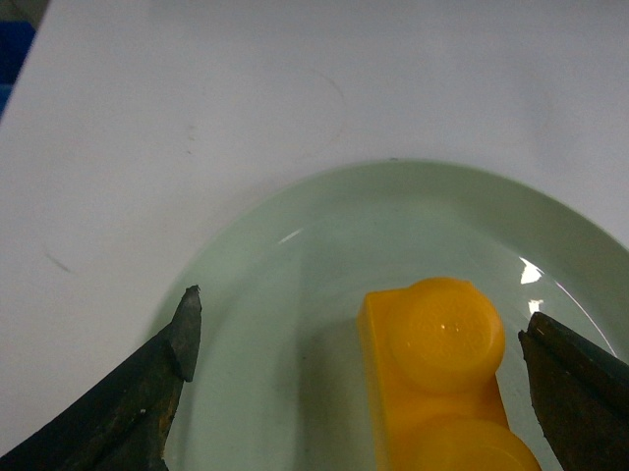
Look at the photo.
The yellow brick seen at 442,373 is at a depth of 8.5 centimeters.
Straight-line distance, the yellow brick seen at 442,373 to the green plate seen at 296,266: 7.7 centimeters.
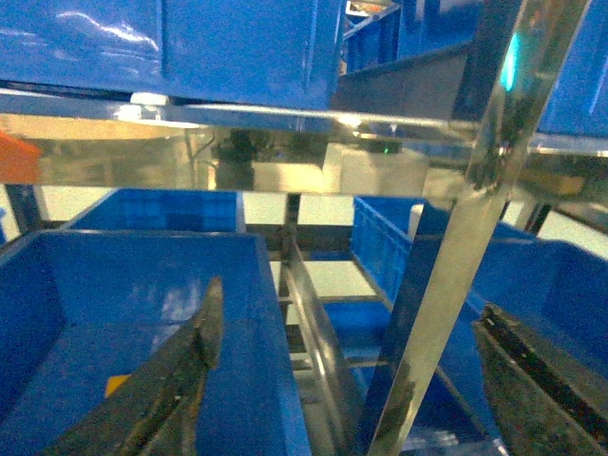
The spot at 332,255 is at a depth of 114.1 centimeters.
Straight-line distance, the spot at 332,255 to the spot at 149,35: 94.2 centimeters.
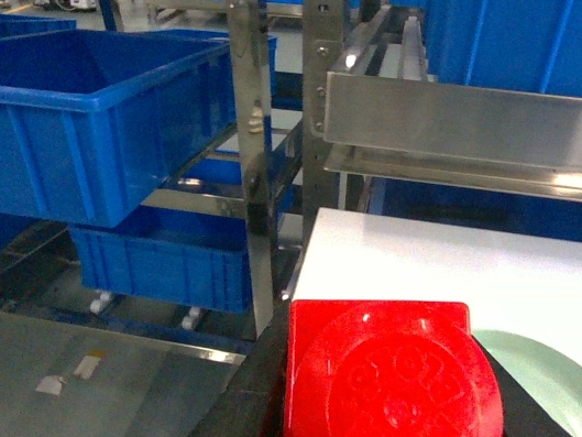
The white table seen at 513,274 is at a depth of 44.4 centimeters.
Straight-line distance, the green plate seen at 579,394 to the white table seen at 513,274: 13.8 centimeters.
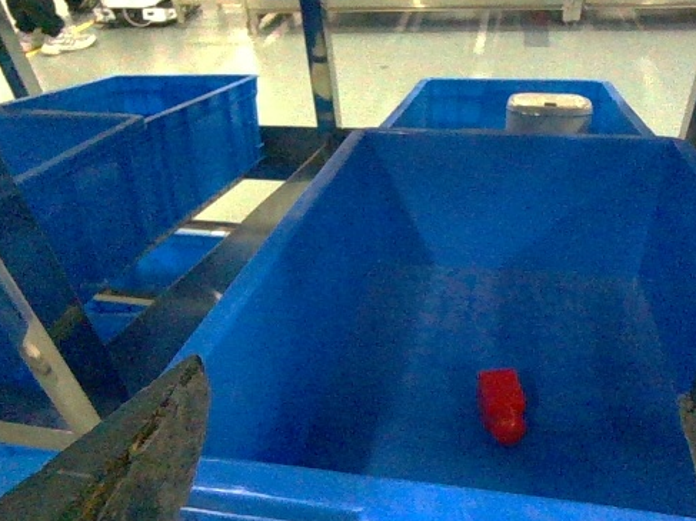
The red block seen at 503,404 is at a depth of 44.5 centimeters.
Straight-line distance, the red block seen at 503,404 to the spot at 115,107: 103.9 centimeters.
